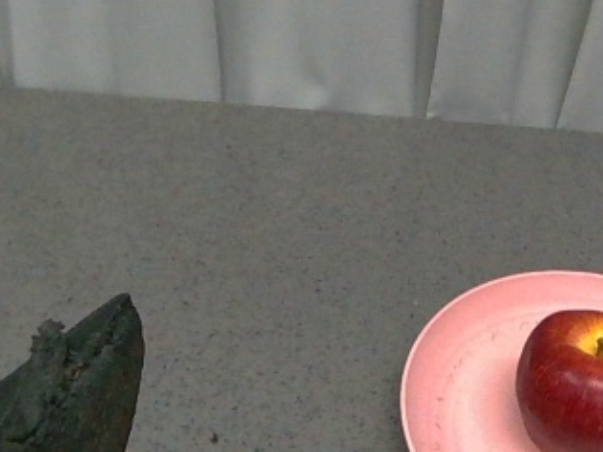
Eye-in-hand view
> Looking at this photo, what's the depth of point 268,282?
54.7 centimetres.
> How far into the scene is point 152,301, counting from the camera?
53.3 centimetres.
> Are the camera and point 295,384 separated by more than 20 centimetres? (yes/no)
Yes.
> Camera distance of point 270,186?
64.6 centimetres.
